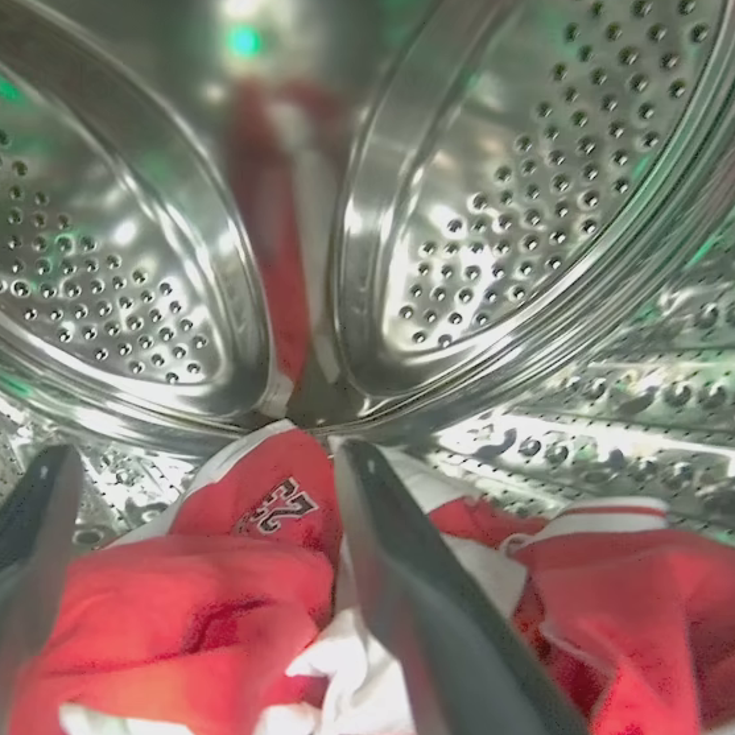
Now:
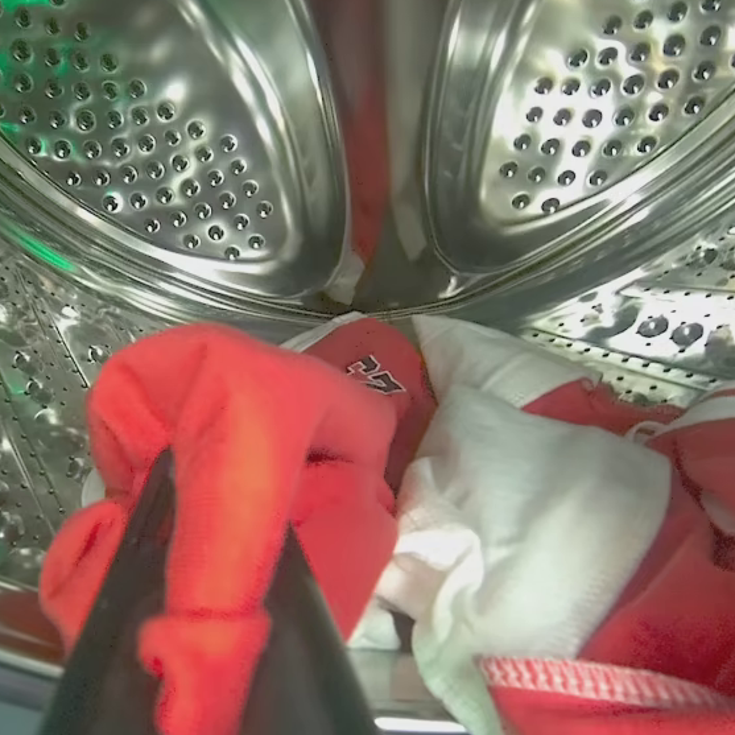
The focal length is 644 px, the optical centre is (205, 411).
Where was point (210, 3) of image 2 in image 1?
[145, 179]
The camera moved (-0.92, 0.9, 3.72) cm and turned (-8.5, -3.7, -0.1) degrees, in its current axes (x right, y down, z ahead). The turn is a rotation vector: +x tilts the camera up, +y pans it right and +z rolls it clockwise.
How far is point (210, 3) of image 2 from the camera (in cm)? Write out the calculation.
Same point in image 1: (145, 179)
Lens distortion: too large to triangulate
Depth by eye ≈ 30.8 cm
